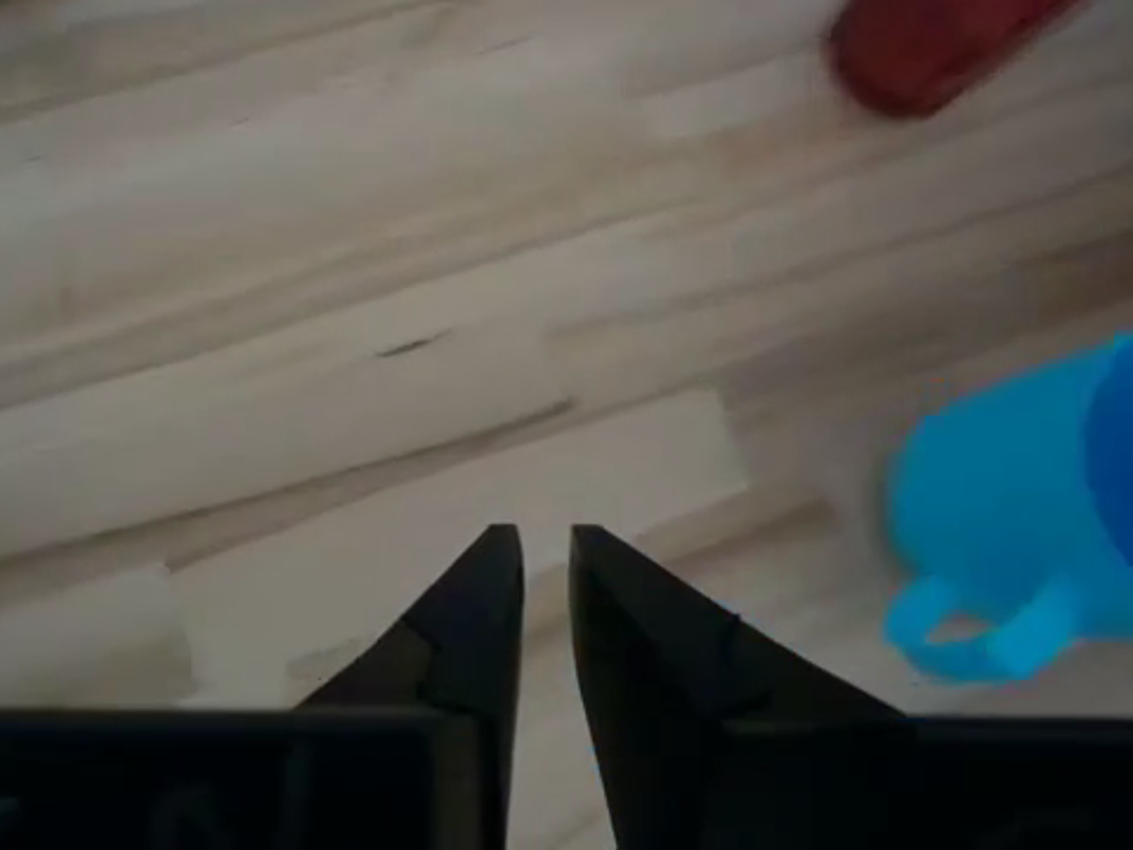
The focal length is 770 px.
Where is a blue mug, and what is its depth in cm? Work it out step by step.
Pixel: (1056, 485)
Opposite edges: (1056, 364), (1056, 655)
Apparent span = 655 − 364 = 291 px
Physical span ≈ 8.4 cm
Distance from the camera = focal length × physical span / apparent span = 770 × 8.4 / 291 = 22.2 cm
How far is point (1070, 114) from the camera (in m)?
0.326
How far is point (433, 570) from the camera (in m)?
0.270
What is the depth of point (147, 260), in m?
0.284
